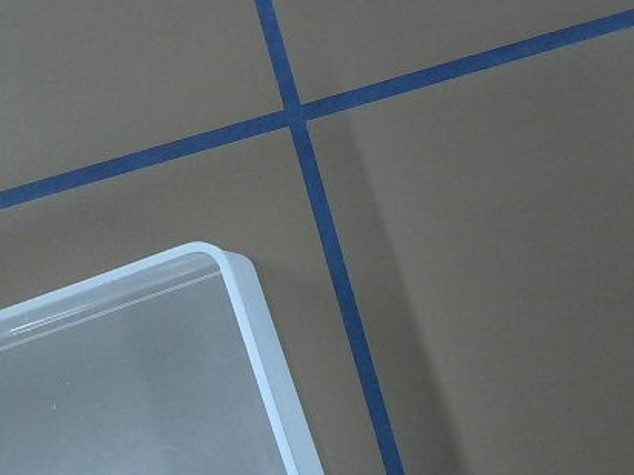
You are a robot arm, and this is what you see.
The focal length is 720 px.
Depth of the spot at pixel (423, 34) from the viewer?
It's about 0.403 metres away.
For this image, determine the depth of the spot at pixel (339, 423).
The spot at pixel (339, 423) sits about 0.415 metres away.
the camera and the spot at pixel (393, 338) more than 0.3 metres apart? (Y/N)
Y
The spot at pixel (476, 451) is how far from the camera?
0.409 metres.
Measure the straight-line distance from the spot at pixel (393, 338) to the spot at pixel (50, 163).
Around 0.223 metres.
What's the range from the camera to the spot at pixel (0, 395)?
Its depth is about 0.430 metres.
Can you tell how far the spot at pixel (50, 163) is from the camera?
It's roughly 0.423 metres from the lens.
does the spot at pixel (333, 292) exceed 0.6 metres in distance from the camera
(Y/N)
N
